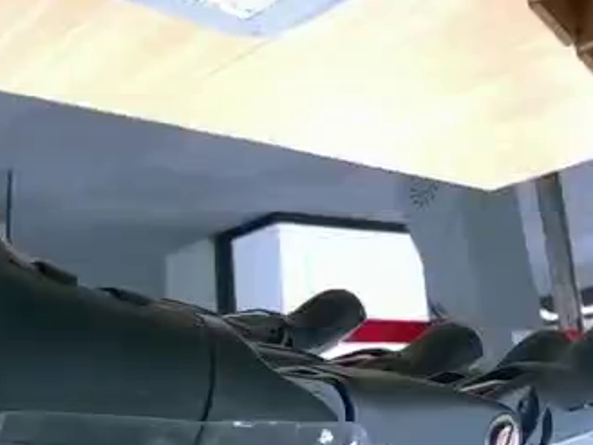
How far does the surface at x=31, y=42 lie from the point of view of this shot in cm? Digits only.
43.3
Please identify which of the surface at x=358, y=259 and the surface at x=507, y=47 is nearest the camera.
surface at x=507, y=47
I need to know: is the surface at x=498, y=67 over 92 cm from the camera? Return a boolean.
False
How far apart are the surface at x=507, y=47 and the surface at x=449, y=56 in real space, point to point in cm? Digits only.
3.7
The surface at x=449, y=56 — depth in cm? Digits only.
48.2
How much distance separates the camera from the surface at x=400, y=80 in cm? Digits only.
51.8
